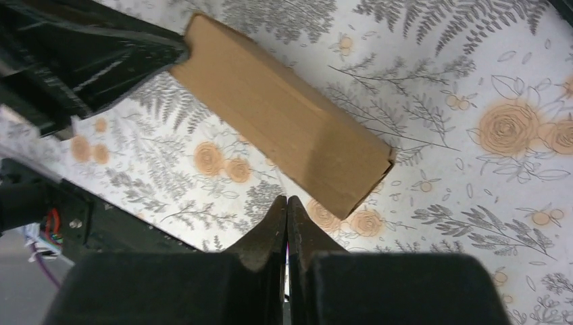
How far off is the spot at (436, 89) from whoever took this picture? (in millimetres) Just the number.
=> 249
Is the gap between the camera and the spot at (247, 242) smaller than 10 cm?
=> yes
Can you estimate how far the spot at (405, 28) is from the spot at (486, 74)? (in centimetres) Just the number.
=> 7.6
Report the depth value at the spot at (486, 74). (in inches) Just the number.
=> 9.3
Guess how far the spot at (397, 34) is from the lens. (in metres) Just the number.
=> 0.253
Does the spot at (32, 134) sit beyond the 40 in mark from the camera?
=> no
